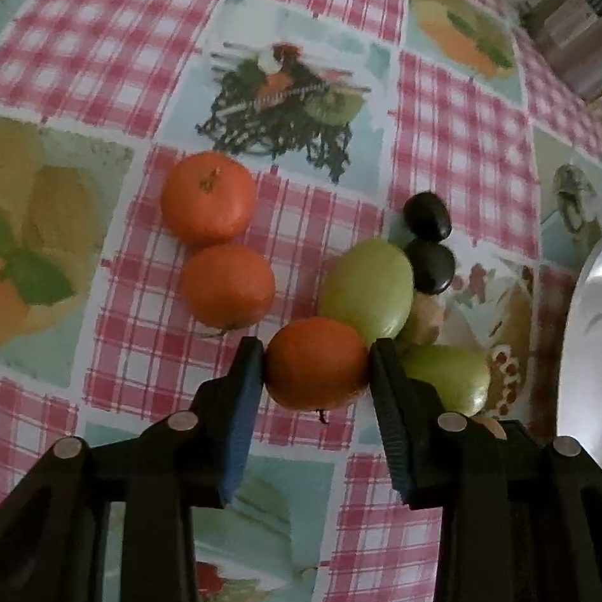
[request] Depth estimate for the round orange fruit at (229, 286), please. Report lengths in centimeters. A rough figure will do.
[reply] 14
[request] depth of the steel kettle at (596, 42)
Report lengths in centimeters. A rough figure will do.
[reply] 27
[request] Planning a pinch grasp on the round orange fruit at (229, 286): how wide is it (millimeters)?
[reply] 36
